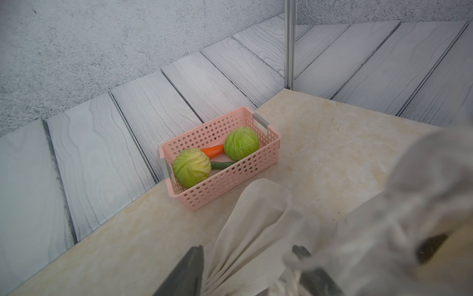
[INFO] finger-to-carrot at column 212, row 151 gap: 40.6 centimetres
